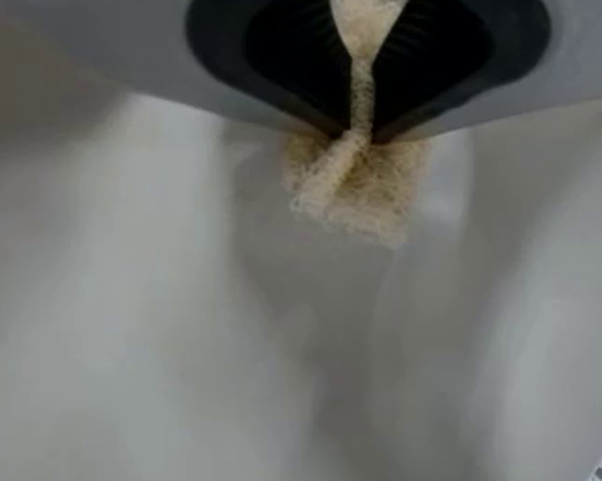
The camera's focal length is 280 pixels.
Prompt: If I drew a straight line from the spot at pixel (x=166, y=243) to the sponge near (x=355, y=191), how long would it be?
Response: Around 7.6 cm.

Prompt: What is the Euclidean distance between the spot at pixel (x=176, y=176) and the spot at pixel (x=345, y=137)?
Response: Around 6.6 cm.

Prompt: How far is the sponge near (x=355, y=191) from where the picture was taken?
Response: Around 11.4 cm.

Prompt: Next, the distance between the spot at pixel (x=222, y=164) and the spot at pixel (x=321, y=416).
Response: Around 12.0 cm.

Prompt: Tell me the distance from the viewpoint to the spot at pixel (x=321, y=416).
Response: Around 12.0 cm.

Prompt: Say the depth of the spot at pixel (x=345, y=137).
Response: Around 10.9 cm.

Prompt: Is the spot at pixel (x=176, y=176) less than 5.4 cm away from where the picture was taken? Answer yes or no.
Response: No.

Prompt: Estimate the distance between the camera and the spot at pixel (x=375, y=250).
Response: Around 12.6 cm.

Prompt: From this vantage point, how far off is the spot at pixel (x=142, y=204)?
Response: Around 10.5 cm.

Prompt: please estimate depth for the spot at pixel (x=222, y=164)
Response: Around 11.1 cm.

